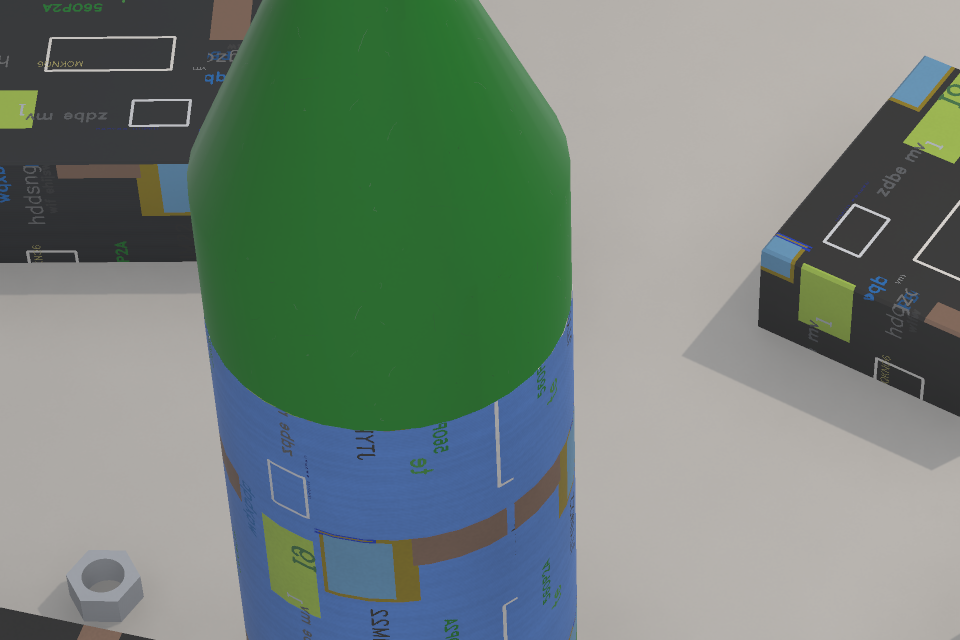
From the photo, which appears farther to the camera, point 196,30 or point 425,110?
point 196,30

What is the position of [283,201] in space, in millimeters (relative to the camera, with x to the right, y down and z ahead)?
(-37, -22, 624)

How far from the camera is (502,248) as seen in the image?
0.632 metres

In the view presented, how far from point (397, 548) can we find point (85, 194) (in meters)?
0.231

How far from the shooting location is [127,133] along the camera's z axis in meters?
0.877

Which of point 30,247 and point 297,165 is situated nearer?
point 297,165

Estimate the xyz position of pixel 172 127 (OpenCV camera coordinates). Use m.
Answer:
(-0.082, -0.051, 0.878)

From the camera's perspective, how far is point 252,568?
0.713 m

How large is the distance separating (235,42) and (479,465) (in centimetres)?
26.3

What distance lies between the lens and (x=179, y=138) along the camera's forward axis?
0.875 meters

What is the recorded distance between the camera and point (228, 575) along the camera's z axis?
0.822 m

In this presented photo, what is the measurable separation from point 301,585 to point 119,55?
0.244m

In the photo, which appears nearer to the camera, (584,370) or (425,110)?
(425,110)

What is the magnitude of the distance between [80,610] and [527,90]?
23.4 cm

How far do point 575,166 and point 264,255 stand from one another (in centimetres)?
29.7

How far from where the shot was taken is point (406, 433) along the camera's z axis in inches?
25.78

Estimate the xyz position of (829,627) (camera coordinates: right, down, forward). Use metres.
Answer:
(0.085, 0.075, 0.806)

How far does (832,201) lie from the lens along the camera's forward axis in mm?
863

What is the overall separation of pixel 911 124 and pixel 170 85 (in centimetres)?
19.9

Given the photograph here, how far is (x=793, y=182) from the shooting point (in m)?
0.912

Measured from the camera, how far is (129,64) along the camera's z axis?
0.896 meters
